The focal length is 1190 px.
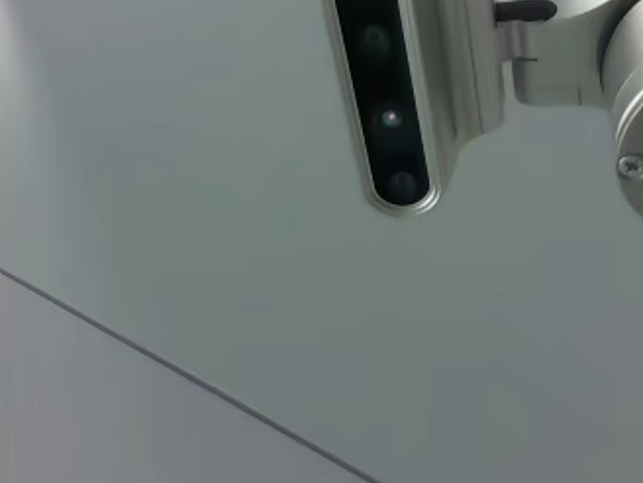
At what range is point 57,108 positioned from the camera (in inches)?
33.68

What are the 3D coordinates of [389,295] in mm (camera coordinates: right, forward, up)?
(42, 743, -33)

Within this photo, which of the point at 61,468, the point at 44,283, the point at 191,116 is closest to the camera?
the point at 61,468

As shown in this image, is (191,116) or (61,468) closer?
(61,468)

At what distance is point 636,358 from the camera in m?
0.720

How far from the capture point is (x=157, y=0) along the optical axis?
96.1cm

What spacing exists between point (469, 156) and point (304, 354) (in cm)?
21.7

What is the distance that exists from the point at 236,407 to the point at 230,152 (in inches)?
8.69

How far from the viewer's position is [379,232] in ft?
2.566

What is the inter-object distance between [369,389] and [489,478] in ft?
0.272

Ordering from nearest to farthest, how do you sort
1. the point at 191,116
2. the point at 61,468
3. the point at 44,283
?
the point at 61,468, the point at 44,283, the point at 191,116

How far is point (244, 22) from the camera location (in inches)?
37.15

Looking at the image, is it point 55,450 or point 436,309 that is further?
point 436,309

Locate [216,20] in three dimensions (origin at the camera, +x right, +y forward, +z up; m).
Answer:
(-0.083, 0.944, 0.176)

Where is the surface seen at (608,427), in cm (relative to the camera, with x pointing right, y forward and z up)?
(15.8, 68.4, -10.3)

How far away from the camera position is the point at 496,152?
847 mm

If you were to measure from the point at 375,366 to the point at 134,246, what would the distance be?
17.6 centimetres

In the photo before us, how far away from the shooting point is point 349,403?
0.682 meters

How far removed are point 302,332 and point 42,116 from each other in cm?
27.2

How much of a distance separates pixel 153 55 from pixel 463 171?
25.6 cm

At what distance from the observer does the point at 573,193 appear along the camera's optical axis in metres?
0.818

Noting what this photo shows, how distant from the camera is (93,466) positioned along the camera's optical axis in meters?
0.642

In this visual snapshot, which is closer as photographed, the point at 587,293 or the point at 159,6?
the point at 587,293
